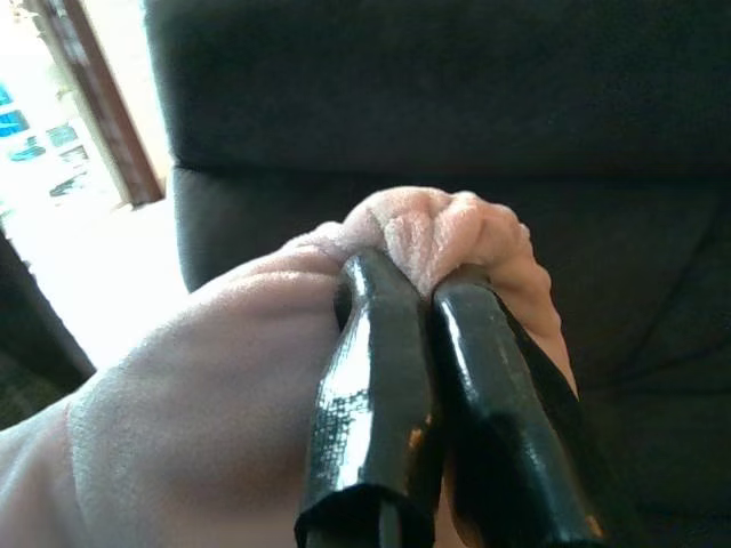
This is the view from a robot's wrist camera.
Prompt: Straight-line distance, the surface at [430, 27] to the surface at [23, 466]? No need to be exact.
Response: About 37cm apart.

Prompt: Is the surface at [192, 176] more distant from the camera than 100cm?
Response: No

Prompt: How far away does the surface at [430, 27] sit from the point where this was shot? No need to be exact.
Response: Roughly 36cm.

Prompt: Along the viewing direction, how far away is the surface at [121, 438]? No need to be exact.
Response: 8cm.

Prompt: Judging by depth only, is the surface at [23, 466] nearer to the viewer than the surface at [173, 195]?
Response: Yes

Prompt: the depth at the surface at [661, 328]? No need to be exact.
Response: I'd say 39cm.

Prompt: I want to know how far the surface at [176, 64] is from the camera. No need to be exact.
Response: 46cm.

